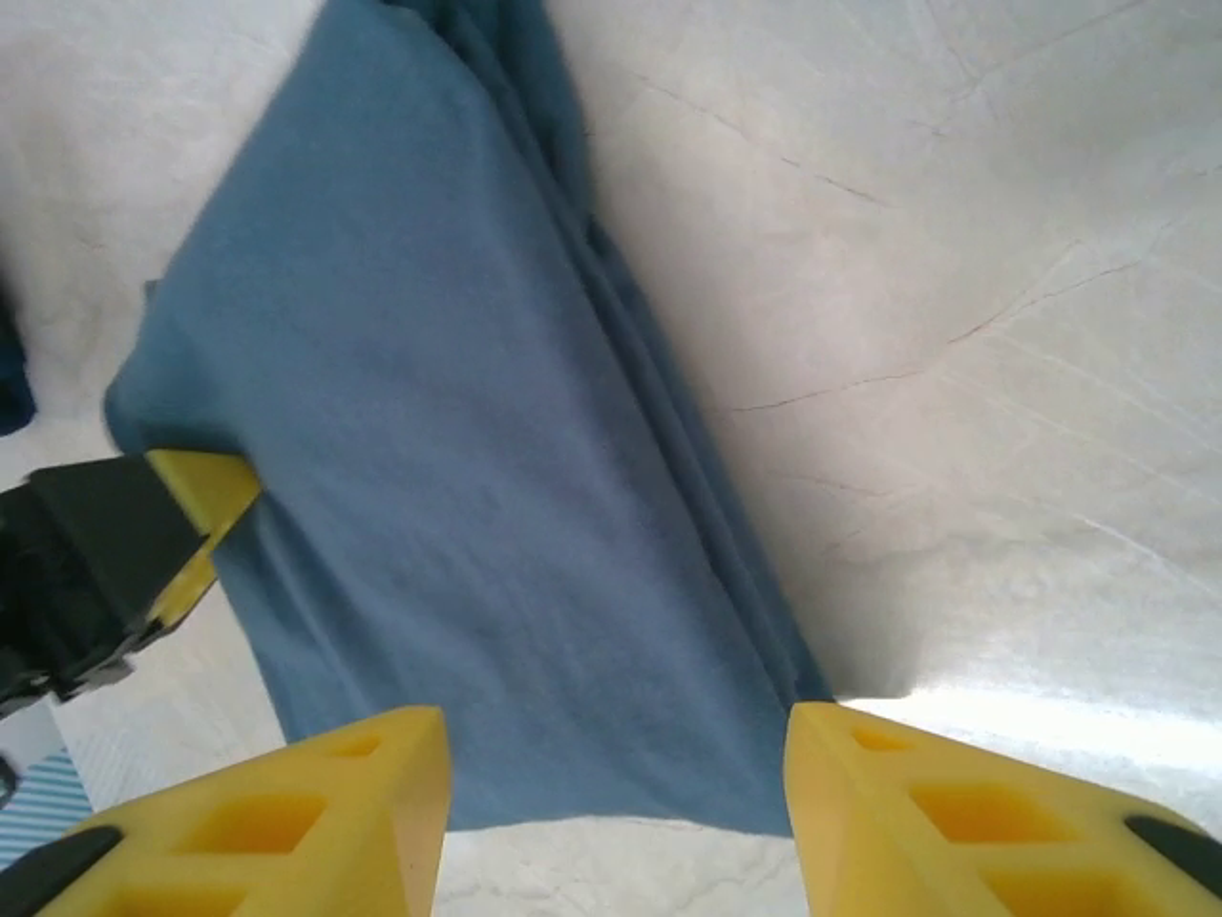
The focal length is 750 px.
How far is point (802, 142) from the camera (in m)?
0.15
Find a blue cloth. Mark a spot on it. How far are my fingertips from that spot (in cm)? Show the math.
Where the fingertips would meet: pixel (614, 744), depth ~ 9.3 cm
Blue cloth: pixel (499, 533), depth ~ 20.2 cm
Ahead = object depth - fingertip depth = 20.2 - 9.3 = 10.9 cm
Right of the fingertips ~ -2.9 cm
Down from the fingertips ~ -1.5 cm
Distance = sqrt(ahead**2 + right**2 + down**2) = sqrt(10.9**2 + (-2.9)**2 + (-1.5)**2) = 11.4 cm
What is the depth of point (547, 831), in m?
0.27
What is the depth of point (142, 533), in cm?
24.1
